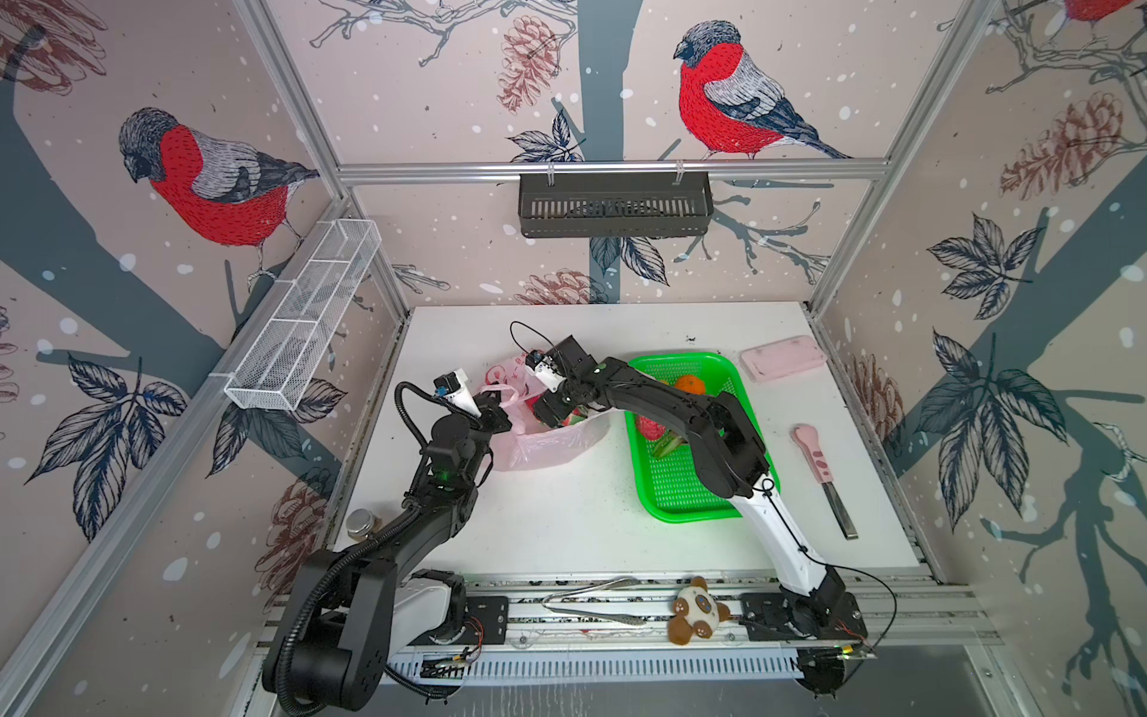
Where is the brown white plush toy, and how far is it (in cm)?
(696, 612), 72.5 cm
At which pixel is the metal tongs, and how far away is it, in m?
(554, 601), 0.774 m
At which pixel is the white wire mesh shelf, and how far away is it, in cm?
(284, 362), 72.7 cm
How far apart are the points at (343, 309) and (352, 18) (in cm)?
52.1
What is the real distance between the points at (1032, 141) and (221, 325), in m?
1.292
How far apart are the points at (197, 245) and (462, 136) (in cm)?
52.0
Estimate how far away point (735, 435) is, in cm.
63.2
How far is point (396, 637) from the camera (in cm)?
51.6
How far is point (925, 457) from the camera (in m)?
0.875
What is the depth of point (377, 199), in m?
1.034
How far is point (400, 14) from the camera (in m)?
0.776
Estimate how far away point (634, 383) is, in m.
0.708
